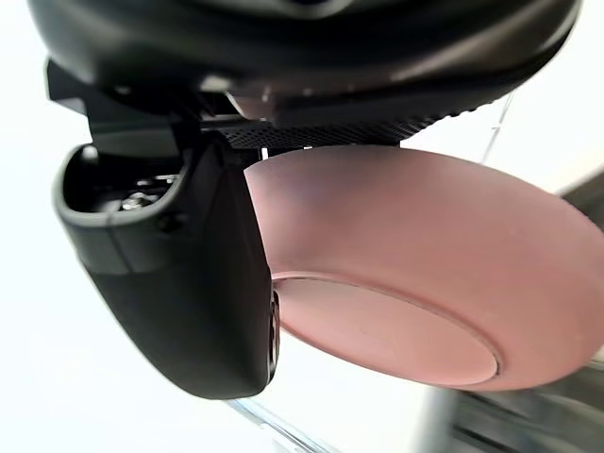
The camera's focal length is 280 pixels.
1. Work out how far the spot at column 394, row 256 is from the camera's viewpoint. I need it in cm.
Roughly 8.0 cm from the viewpoint.
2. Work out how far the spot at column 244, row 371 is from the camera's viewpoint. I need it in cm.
Roughly 7.1 cm from the viewpoint.
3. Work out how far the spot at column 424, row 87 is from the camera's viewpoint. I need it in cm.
Roughly 4.9 cm from the viewpoint.
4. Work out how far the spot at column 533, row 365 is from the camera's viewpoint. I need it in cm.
Roughly 9.9 cm from the viewpoint.
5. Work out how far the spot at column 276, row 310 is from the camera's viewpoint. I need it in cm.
Roughly 10.2 cm from the viewpoint.
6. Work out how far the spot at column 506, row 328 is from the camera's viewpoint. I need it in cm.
Roughly 8.3 cm from the viewpoint.
